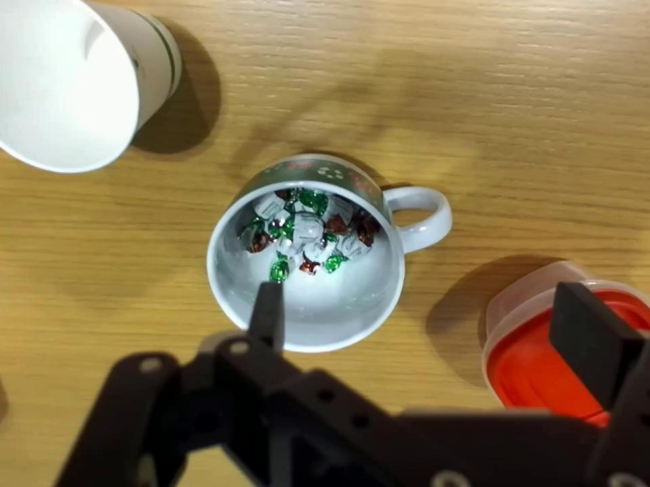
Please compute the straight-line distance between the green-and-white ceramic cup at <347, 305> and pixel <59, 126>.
about 20.7 cm
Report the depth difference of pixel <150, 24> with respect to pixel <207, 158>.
about -6.6 cm
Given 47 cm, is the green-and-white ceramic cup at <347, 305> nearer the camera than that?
yes
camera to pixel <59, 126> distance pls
about 25.7 cm
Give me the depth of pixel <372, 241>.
about 35.2 cm
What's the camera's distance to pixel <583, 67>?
about 32.1 cm
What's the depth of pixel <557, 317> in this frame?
about 15.7 cm
